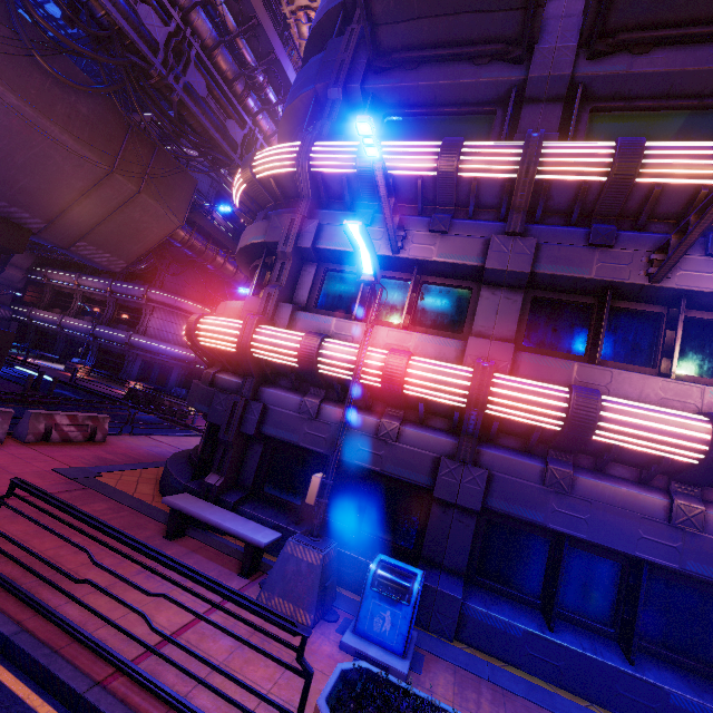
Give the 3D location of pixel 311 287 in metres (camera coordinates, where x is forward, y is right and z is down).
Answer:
(9.26, -1.17, -1.78)

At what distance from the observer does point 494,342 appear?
7.04 meters

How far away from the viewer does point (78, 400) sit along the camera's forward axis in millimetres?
12266

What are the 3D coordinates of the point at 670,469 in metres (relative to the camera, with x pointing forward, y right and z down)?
(5.83, 5.13, 1.85)

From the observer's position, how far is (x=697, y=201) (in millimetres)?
6258

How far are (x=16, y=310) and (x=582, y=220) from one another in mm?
51950

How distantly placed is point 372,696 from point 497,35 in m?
12.2

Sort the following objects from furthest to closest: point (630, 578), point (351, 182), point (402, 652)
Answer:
point (351, 182) > point (630, 578) > point (402, 652)

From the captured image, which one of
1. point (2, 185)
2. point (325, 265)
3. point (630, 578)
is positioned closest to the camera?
point (630, 578)

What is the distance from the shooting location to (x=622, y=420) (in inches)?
218

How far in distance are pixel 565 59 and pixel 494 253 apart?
4.77 meters

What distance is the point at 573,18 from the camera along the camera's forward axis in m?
8.02

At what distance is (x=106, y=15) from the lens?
489 inches

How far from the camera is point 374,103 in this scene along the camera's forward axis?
9797mm

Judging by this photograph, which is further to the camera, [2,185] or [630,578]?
[2,185]

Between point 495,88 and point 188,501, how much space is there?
11689mm

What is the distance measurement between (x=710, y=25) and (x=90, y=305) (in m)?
46.0

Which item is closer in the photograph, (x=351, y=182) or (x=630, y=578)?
(x=630, y=578)

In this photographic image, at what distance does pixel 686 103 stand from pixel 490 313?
239 inches

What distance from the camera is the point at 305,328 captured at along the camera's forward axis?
8.50m

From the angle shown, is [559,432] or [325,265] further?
[325,265]

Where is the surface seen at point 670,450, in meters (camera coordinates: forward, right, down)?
(5.38, 4.74, 1.42)

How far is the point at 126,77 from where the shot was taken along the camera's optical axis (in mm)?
13430
